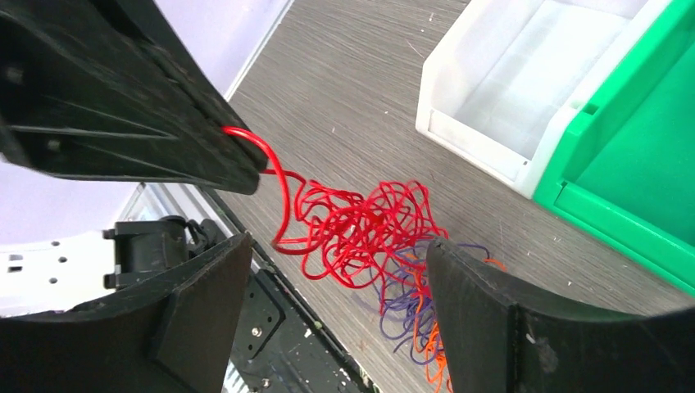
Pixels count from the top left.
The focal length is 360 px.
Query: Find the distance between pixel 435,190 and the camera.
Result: ~13.3 inches.
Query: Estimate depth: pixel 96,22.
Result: ~3.7 inches.
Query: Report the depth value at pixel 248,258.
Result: ~5.9 inches.
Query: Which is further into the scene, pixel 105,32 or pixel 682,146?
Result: Pixel 682,146.
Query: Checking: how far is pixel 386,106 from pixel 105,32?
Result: ~12.7 inches.
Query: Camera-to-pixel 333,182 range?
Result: ~16.0 inches.
